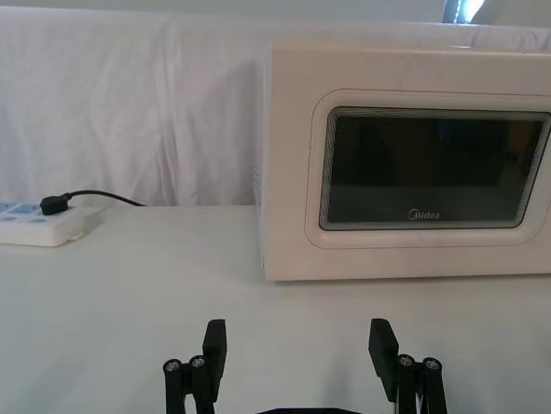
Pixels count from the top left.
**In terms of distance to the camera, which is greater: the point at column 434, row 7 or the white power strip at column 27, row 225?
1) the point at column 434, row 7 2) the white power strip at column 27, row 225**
1

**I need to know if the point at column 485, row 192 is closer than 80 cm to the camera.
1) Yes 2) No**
1

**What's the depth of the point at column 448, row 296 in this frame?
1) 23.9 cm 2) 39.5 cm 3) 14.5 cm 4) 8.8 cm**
2

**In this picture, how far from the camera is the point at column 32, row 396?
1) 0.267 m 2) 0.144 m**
1

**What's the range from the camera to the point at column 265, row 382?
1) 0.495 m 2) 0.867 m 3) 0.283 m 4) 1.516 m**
3

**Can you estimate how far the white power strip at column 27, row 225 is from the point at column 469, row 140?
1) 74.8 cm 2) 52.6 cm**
2

